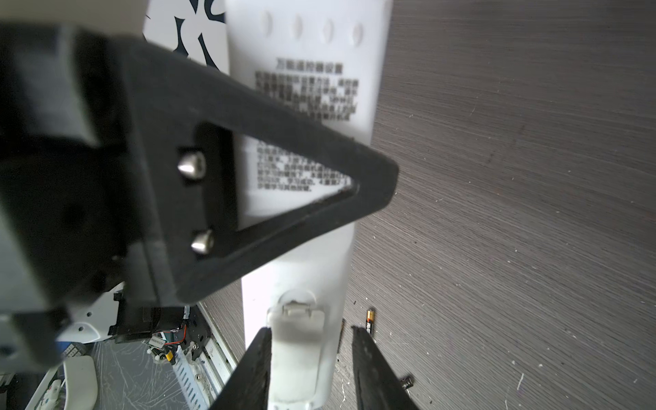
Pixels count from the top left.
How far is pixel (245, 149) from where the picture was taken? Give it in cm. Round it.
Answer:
7 cm.
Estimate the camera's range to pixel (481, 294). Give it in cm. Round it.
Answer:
27 cm.
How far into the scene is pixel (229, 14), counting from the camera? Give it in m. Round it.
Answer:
0.06 m.
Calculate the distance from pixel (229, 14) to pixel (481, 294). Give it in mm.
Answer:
335 mm.
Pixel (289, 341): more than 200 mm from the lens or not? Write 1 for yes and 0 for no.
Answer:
0
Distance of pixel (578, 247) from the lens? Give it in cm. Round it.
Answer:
24 cm.
